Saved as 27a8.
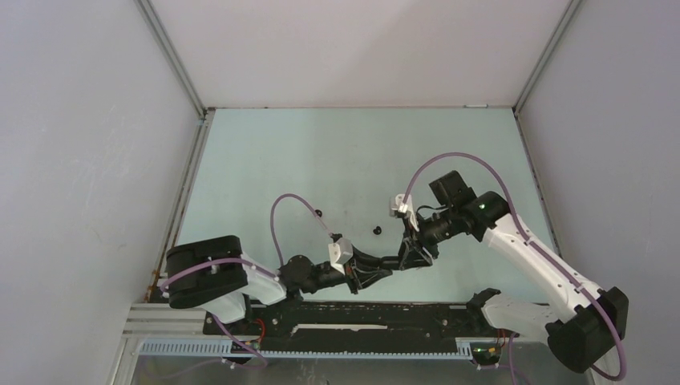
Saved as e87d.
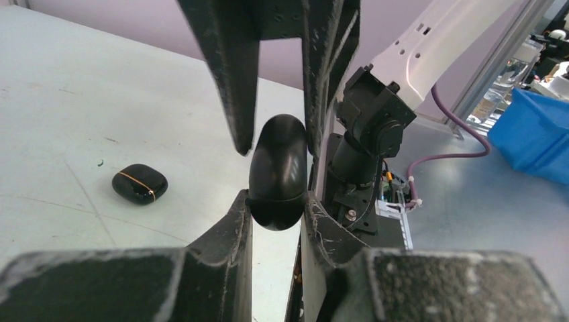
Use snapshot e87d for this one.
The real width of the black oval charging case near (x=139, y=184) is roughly 5 cm.
